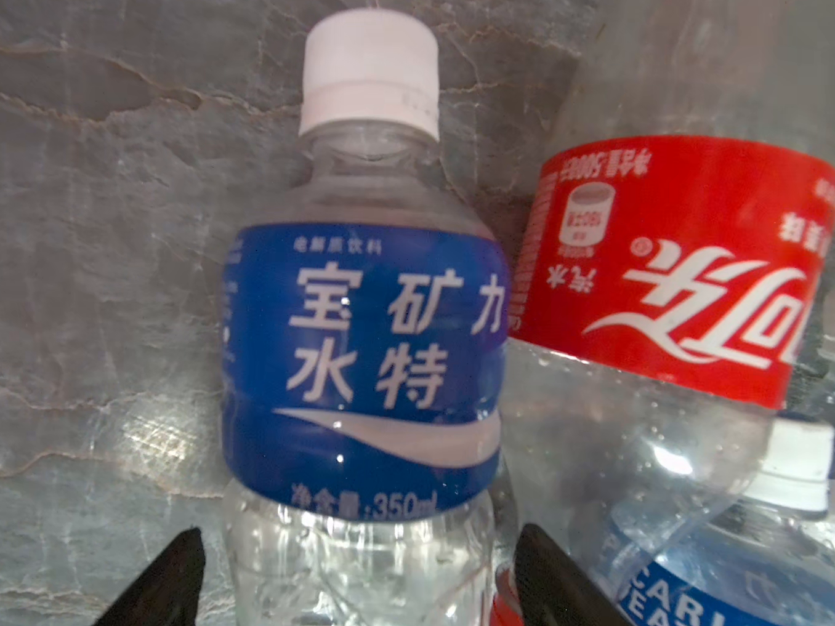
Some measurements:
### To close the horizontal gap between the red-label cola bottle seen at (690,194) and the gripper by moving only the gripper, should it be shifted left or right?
Right

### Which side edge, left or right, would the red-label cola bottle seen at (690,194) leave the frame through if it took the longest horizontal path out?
Left

